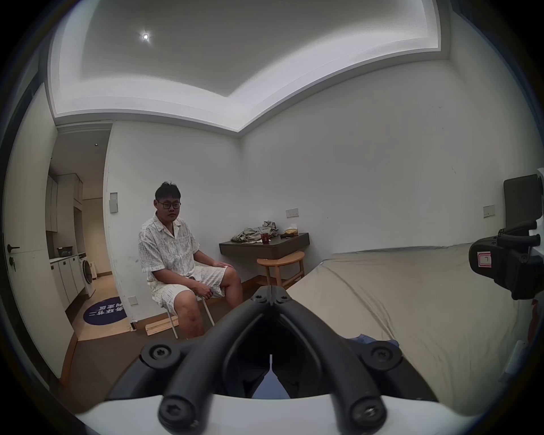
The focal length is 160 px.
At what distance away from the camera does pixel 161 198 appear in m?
0.93

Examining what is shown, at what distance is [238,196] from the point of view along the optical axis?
2.29 m

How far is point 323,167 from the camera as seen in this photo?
5.262 feet

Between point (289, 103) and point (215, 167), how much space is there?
1.29 metres

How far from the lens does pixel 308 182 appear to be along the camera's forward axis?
174.3cm

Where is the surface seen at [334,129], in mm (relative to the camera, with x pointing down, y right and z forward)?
(-921, 655, 1458)

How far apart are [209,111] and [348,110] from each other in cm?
189.9

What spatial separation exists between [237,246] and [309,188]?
1.02 meters

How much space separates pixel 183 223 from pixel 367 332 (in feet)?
4.58

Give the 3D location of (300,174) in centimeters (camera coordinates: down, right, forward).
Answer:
(-49.8, 32.6, 179.6)

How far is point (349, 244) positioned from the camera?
1507 millimetres

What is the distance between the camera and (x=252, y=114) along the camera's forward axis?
208.9cm

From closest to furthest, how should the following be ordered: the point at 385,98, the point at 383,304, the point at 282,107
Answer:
the point at 383,304 < the point at 385,98 < the point at 282,107

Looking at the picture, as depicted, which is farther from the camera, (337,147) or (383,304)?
(337,147)

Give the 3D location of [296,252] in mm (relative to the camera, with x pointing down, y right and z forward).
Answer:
(336, 235, 1501)

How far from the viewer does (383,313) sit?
0.51 meters

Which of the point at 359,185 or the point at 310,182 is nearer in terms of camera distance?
the point at 359,185

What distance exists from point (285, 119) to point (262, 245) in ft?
5.18

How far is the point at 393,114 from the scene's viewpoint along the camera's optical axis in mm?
1027

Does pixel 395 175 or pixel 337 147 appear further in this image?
pixel 337 147

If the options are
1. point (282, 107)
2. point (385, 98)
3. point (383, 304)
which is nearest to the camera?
point (383, 304)

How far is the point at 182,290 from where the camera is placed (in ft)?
2.62

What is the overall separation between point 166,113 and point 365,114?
7.387 ft
